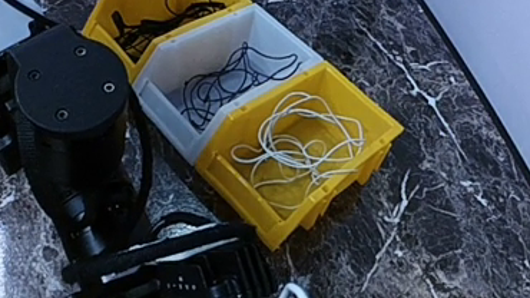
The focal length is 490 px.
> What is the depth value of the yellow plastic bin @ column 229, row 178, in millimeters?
458 mm from the camera.
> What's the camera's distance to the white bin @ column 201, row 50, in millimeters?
It's 542 mm away.
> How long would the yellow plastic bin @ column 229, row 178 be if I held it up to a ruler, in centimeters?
It measures roughly 18.2 cm.
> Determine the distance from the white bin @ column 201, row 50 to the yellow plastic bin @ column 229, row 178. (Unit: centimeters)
About 17.1 cm.
